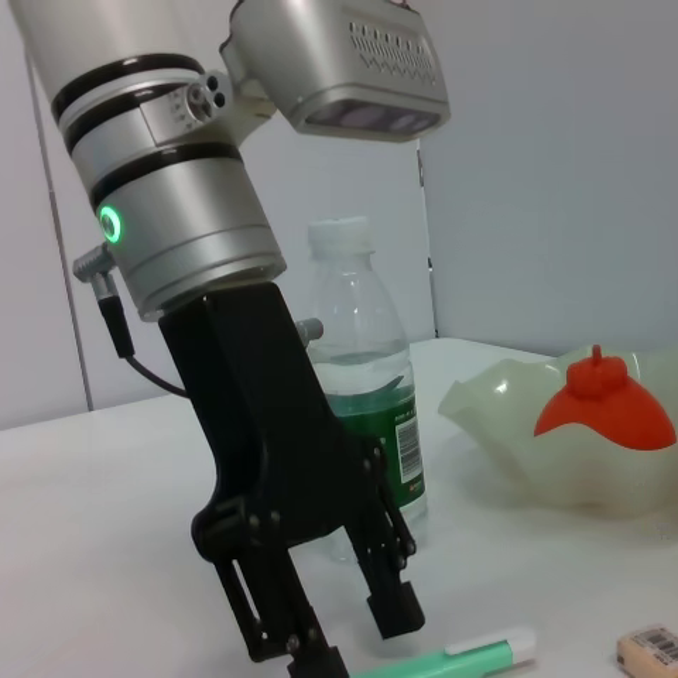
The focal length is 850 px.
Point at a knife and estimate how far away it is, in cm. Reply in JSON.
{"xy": [458, 657], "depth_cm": 33.9}
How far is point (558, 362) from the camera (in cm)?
62.2
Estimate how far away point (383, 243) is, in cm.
100.6
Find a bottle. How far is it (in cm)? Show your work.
Pixel: (362, 383)
Edge pixels: (317, 223), (419, 533)
Apparent size = sqrt((419 - 317)^2 + (533 - 223)^2) = 326 px
Real size ≈ 17.0 cm
Depth = focal length * real size / apparent size = 850 * 17.0 / 326 = 44.3 cm
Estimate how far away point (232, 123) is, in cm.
28.6
